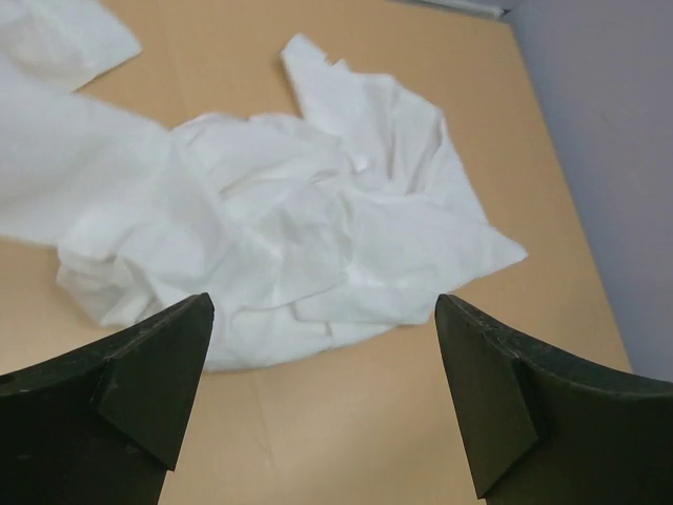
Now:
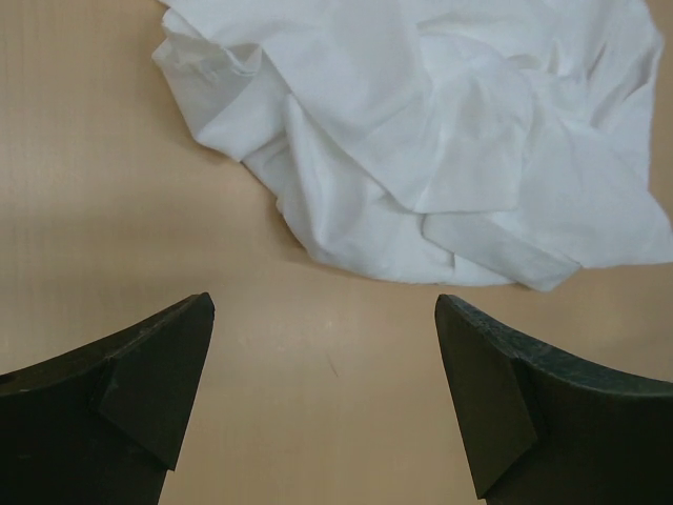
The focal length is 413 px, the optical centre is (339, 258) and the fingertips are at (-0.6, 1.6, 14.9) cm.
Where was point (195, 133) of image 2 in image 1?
[98, 322]
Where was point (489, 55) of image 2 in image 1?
[291, 185]
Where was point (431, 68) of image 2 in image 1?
[241, 217]
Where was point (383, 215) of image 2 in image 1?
[248, 320]
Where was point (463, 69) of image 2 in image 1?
[272, 204]
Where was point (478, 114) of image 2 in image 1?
[295, 227]
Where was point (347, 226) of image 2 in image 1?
[220, 338]
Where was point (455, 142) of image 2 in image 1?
[288, 251]
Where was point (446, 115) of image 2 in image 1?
[270, 239]
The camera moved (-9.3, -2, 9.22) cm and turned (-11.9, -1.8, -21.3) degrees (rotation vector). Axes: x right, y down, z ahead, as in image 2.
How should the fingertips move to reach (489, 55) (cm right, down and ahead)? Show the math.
In image 1: (291, 185)
Lens distortion: small
Corrected for the turn = (291, 185) rotated by (11.9, 1.8, 21.3) degrees = (349, 83)
Shift in x = 349 − 489 = -140 px
Pixels from centre = 349 − 339 = 10 px
Depth = (focal length × move right − pixels from centre × move ahead) ÷ shift = (413 × (-9.3) − 10 × 9.22) ÷ (-140) = (-3840.9 − 92.2) ÷ (-140) = -3933.1 ÷ (-140) = 28.1 cm
Right of the camera ≈ 10.3 cm
Down from the camera ≈ -14.0 cm
From the fingertips = (right, down, depth) − fingertips = (10.3, -14.0, 28.1) − (-0.6, 1.6, 14.9) = (10.9, -15.6, 13.2) cm
Between the fingers? no
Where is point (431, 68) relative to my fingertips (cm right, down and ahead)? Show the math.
In image 1: (241, 217)
Lens distortion: small
Corrected for the turn = (241, 217) rotated by (11.9, 1.8, 21.3) degrees = (288, 97)
Shift in x = 288 − 431 = -143 px
Pixels from centre = 288 − 339 = -51 px
Depth = (focal length × move right − pixels from centre × move ahead) ÷ shift = (413 × (-9.3) − (-51) × 9.22) ÷ (-143) = (-3840.9 − (-470.22)) ÷ (-143) = -3370.68 ÷ (-143) = 23.6 cm
Right of the camera = (x − centre x) × depth ÷ focal length = (431 − 339) × 23.6 ÷ 413 = 5.3 cm
Down from the camera = (y − centre y) × depth ÷ focal length = (68 − 258) × 23.6 ÷ 413 = -10.9 cm
From the fingertips = (right, down, depth) − fingertips = (5.3, -10.9, 23.6) − (-0.6, 1.6, 14.9) = (5.9, -12.5, 8.7) cm
Between the fingers? no
